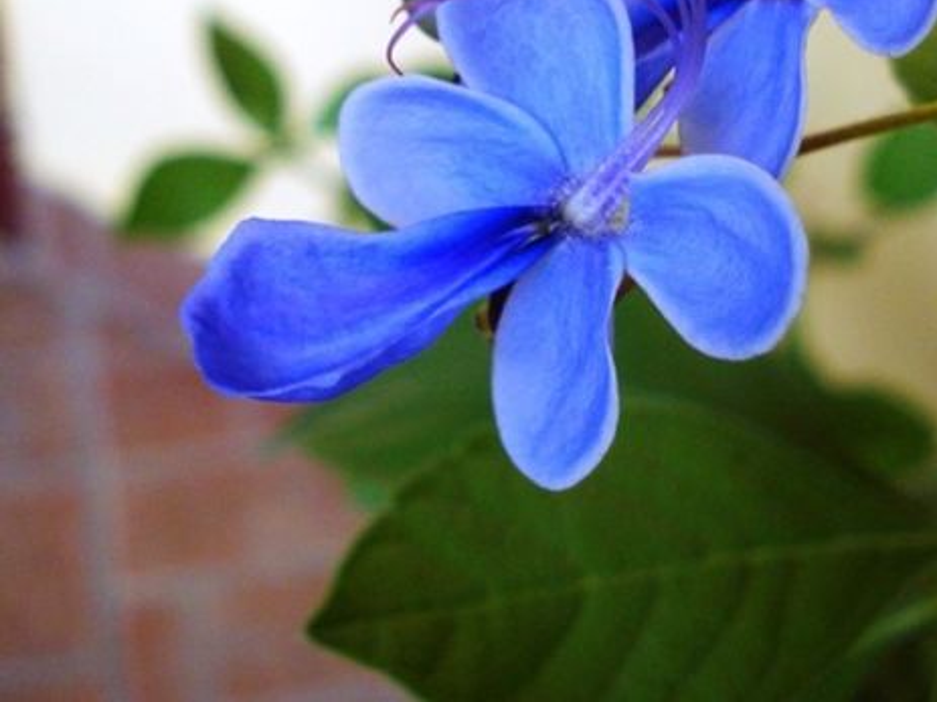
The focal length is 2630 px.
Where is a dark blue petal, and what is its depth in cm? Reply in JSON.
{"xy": [341, 298], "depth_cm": 14.3}
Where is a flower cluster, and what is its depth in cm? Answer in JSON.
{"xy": [595, 110], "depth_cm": 14.8}
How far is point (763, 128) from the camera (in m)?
0.154
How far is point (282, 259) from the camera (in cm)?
14.2
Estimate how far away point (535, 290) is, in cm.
15.0
